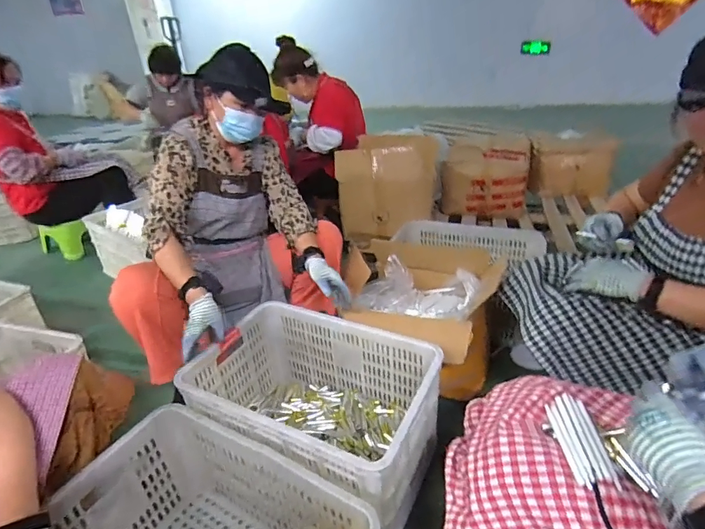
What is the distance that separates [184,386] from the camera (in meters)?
0.888

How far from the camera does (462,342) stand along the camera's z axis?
102.2cm

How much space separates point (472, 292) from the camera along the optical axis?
1188 mm

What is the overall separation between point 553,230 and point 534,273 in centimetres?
100.0

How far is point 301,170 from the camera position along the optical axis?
6.881 ft

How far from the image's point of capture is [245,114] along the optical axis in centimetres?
115.4

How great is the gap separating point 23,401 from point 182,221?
546 millimetres

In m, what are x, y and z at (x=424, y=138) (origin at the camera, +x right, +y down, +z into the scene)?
(0.311, -0.548, 1.820)

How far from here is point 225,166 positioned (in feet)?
4.067

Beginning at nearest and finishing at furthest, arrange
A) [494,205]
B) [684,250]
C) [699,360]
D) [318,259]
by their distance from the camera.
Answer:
[699,360]
[684,250]
[318,259]
[494,205]

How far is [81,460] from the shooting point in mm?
807

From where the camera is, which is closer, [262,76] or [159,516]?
[159,516]

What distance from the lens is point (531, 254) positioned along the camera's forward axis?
58.47 inches

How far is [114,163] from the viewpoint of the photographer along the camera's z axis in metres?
2.078

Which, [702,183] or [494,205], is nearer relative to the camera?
[702,183]

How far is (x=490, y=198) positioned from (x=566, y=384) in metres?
1.278

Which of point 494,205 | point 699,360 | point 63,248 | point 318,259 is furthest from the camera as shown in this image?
point 63,248

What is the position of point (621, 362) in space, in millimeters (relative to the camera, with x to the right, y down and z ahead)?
(570, 207, 890)

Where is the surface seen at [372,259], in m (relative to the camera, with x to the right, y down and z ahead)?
(0.066, -0.018, 1.411)

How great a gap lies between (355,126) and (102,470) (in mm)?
1678

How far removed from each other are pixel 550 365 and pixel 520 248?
0.685 m

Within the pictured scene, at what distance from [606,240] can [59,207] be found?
2.241m

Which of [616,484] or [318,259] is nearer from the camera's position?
[616,484]
